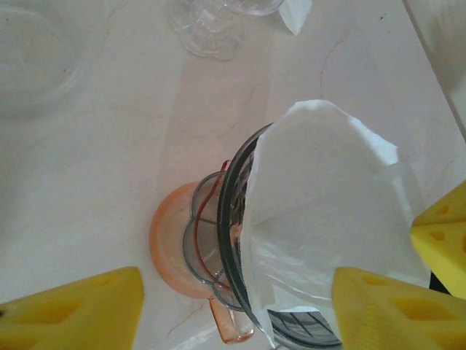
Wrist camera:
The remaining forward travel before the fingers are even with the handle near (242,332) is 2.4 in.
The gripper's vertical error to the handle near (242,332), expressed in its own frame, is 4.4 in down.
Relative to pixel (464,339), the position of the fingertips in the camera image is higher.
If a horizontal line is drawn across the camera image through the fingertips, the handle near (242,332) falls below it.
